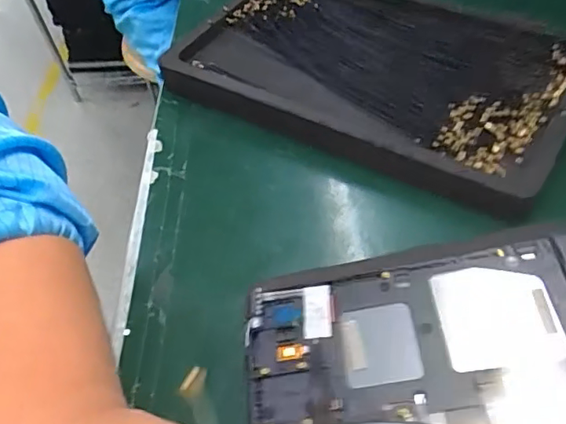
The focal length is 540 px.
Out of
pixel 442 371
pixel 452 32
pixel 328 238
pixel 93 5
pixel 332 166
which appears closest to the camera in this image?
pixel 442 371

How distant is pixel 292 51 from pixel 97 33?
1.249 meters

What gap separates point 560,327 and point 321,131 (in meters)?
0.165

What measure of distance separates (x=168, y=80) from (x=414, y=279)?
219 millimetres

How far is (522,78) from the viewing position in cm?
33.1

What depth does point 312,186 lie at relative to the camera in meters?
0.307

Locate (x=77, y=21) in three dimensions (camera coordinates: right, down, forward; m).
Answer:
(-0.543, -0.502, 1.440)

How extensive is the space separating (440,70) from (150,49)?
61.3 cm

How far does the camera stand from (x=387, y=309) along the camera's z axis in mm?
217

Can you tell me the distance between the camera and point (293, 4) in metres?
0.406

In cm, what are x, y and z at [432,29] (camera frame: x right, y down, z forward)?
(10.1, -12.3, 36.3)

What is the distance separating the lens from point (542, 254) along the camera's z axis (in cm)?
21.3

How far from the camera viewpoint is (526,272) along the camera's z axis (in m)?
0.212

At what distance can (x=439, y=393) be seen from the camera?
194mm

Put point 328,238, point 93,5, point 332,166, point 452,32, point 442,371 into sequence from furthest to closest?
point 93,5 > point 452,32 > point 332,166 > point 328,238 > point 442,371

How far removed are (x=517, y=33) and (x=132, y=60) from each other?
2.382 feet

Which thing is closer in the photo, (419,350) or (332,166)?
(419,350)

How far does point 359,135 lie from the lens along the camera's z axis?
0.999ft

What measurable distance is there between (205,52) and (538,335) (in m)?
0.274

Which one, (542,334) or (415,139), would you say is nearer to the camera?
(542,334)

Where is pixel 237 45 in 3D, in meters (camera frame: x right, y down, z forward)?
(-0.032, -0.116, 0.378)

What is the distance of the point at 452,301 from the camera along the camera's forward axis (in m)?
0.213

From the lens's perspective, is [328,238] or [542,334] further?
[328,238]
